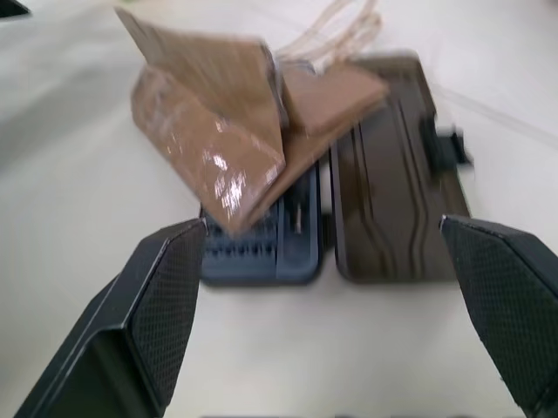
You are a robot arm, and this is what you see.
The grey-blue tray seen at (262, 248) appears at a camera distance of twenty-one centimetres.
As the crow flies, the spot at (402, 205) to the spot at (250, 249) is ten centimetres.
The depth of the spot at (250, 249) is twenty-one centimetres.
